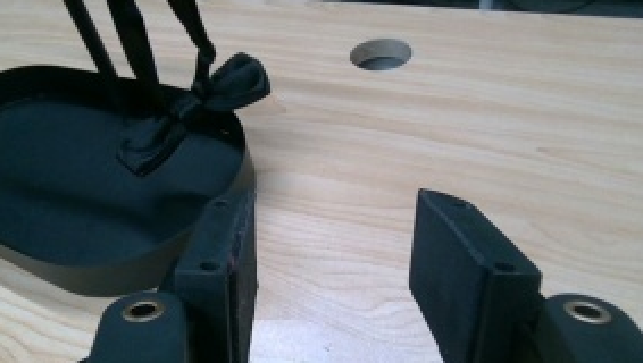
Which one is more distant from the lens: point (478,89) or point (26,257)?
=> Point (478,89).
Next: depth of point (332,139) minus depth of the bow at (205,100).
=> About 5.6 centimetres.
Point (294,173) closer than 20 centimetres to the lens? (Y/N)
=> N.
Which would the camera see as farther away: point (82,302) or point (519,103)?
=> Point (519,103).
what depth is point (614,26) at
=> About 40.1 centimetres.
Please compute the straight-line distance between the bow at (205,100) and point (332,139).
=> About 9.5 centimetres.
